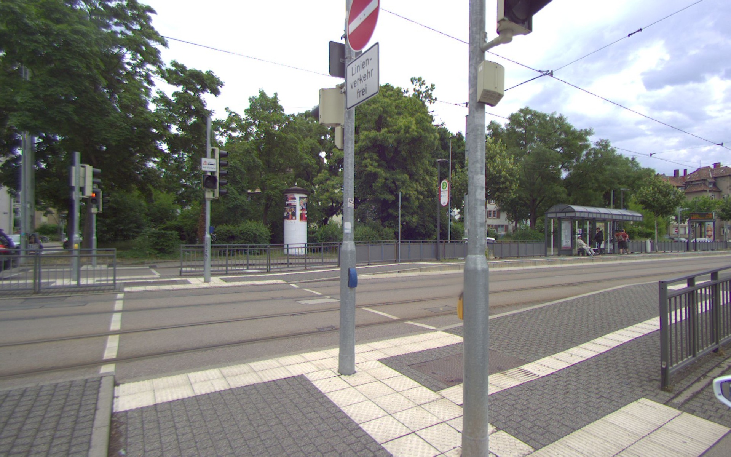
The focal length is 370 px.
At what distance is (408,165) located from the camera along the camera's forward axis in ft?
90.3

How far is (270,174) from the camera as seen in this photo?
2798 cm

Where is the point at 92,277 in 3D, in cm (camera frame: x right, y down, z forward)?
(-759, 123, 1032)

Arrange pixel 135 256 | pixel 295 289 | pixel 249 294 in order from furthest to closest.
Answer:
pixel 135 256
pixel 295 289
pixel 249 294

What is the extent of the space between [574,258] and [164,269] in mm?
18843

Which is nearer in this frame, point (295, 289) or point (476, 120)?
point (476, 120)

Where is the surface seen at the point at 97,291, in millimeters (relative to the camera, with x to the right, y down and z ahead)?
(-6185, 1311, 8562)

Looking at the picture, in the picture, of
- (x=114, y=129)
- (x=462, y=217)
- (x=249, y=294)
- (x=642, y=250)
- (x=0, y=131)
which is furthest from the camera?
(x=642, y=250)

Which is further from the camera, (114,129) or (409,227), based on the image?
(409,227)

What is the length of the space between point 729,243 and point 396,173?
39.3 metres

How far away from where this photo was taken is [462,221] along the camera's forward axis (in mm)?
2342

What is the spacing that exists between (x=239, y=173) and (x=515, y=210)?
43735 millimetres

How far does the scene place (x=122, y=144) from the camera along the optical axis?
56.6 feet

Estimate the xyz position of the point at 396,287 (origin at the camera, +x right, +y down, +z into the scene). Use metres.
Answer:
(0.74, 1.42, 9.87)

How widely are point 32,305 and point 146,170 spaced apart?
2005 centimetres

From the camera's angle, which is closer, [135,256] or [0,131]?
[135,256]

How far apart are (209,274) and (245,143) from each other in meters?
14.1

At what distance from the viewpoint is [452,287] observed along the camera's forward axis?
392 inches

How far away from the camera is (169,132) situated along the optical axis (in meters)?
17.3

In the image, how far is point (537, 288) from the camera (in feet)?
31.8

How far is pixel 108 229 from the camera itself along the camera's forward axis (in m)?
27.2

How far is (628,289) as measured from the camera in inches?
306

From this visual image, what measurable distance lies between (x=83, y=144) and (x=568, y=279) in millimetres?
19933
